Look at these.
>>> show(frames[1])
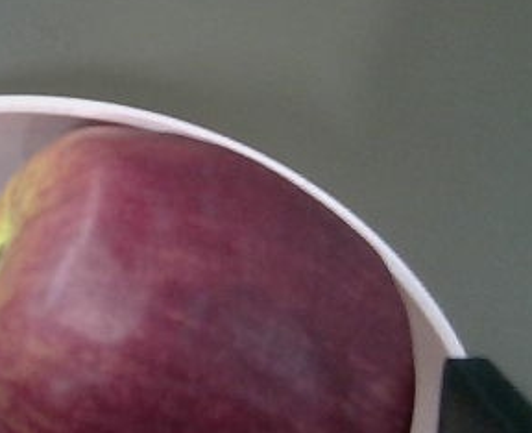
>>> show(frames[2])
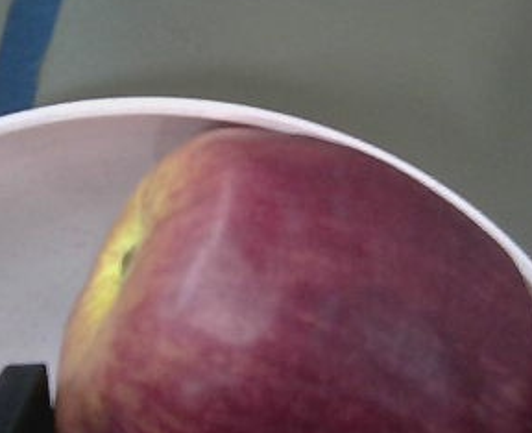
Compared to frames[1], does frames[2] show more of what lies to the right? no
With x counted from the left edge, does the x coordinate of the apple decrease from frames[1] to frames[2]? no
